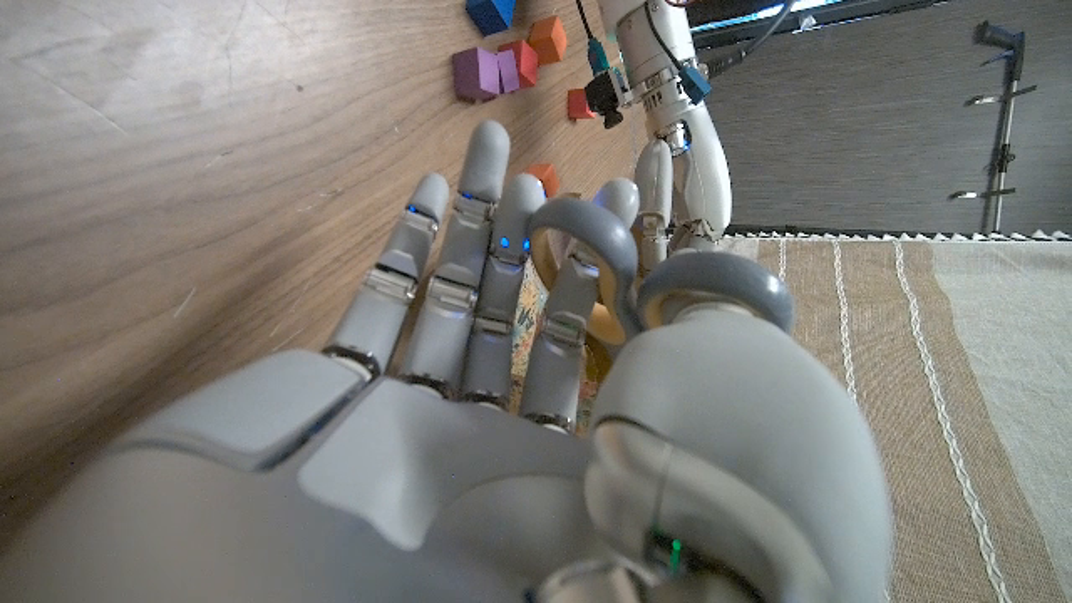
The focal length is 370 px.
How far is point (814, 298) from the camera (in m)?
0.820
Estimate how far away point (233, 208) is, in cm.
17.8
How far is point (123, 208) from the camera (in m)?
0.147
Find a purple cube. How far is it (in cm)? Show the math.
Position in the image: (474, 61)
Edge pixels: (453, 75), (499, 72)
Span in the image = √((499 - 453)² + (75 - 72)²) = 46 px
Real span ≈ 3.5 cm
Distance from the camera = focal length × real span / span in the image = 370 × 3.5 / 46 = 28.2 cm
